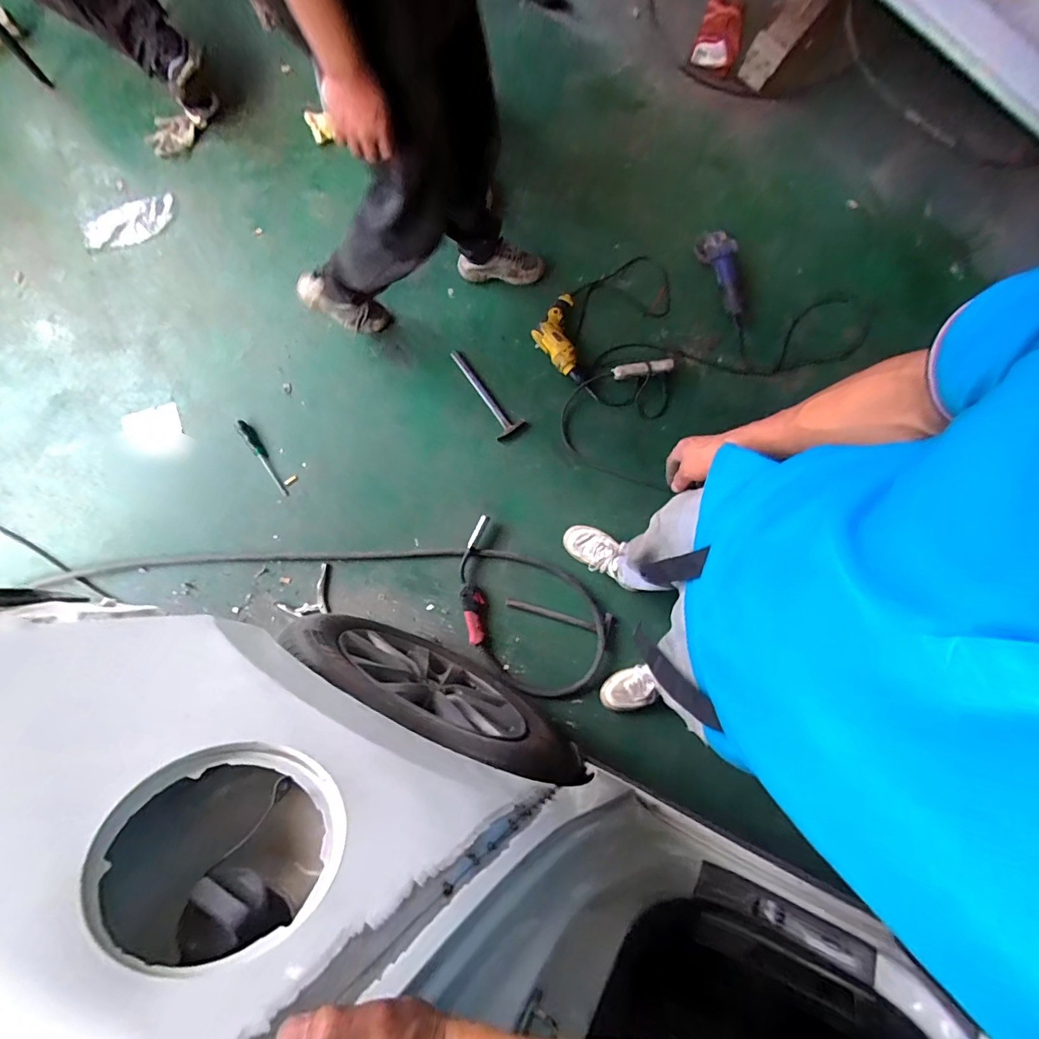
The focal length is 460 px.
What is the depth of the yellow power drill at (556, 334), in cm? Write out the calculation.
Endpoints: (568, 294), (578, 383)
True size ≈ 26.6 cm
Size in pixels = √((578 - 568)² + (383 - 294)²) = 90 px
Distance from the camera = focal length × true size / size in pixels = 460 × 26.6 / 90 = 136.0 cm
